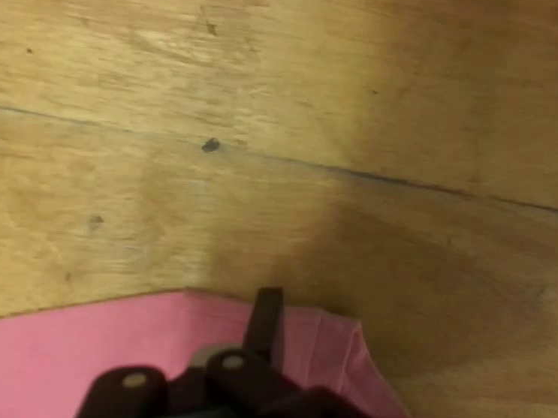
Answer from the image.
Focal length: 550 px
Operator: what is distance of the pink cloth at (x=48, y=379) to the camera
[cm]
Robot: About 19.3 cm.
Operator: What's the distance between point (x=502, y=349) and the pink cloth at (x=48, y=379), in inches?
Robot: Roughly 6.4 in.
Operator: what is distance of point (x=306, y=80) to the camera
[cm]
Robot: Looks like 19.6 cm.
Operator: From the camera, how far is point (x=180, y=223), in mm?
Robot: That's 194 mm.
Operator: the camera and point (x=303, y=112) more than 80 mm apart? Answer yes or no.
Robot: Yes
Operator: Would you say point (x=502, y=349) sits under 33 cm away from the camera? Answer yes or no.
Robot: Yes
